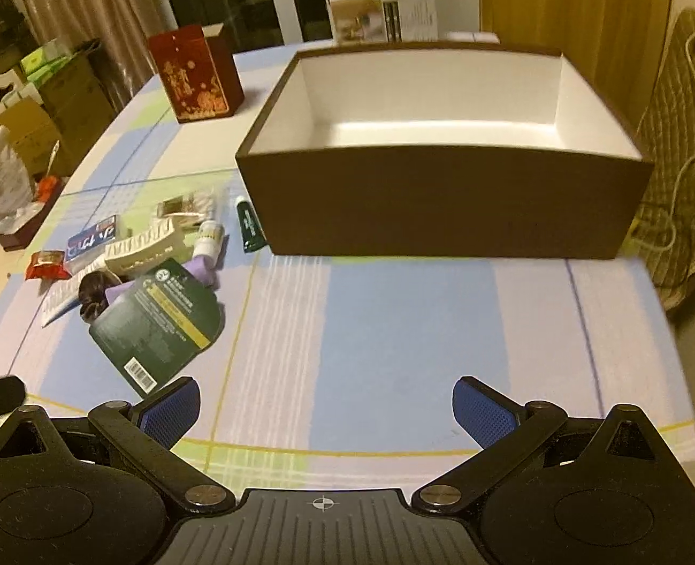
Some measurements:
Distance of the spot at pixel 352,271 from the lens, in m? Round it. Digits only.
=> 0.36
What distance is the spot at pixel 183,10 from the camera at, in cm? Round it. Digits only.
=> 159
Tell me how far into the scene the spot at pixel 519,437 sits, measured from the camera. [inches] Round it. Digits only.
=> 3
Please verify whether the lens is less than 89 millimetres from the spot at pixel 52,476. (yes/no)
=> Yes
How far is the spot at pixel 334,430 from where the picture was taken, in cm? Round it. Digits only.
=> 27
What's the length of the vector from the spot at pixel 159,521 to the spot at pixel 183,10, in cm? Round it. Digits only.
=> 225
